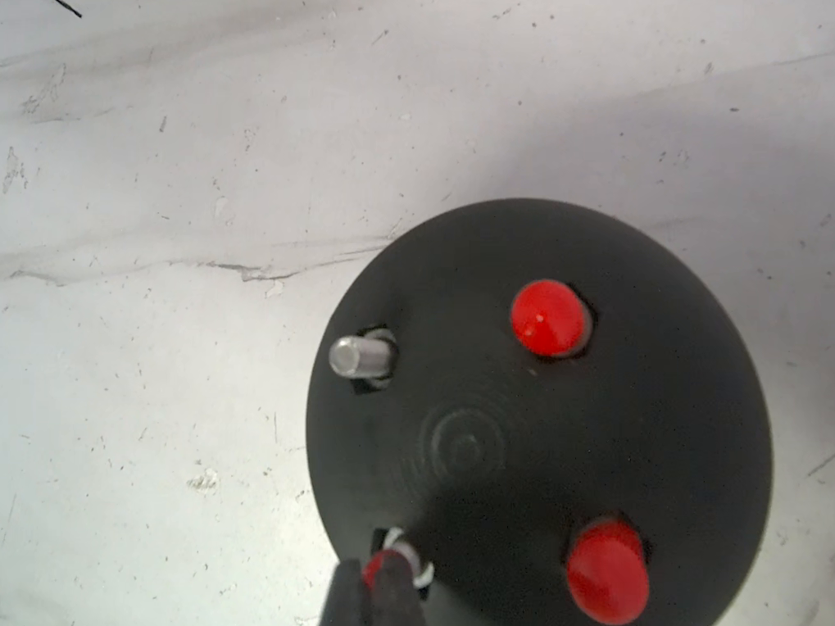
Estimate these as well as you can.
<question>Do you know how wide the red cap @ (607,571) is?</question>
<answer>1.2 cm.</answer>
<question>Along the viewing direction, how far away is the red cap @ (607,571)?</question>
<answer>8.7 cm.</answer>
